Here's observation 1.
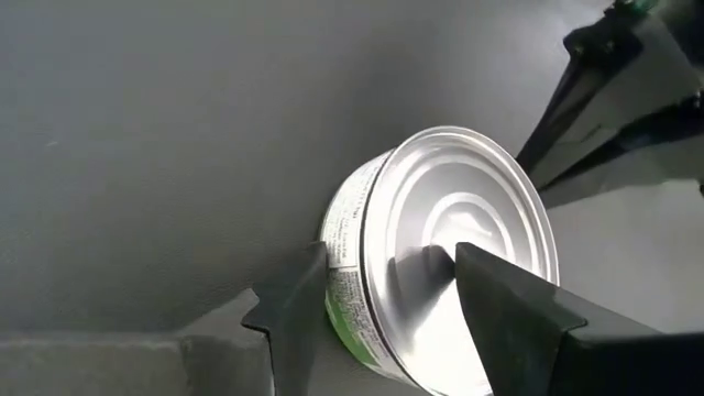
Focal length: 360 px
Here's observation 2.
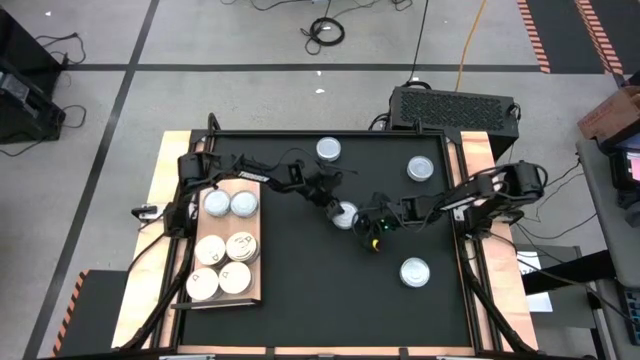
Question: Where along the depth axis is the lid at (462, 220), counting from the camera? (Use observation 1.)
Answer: 0.114 metres

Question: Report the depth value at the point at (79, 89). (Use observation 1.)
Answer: 0.095 metres

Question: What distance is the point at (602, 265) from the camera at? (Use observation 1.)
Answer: 0.217 metres

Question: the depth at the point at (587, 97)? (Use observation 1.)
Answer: 0.118 metres

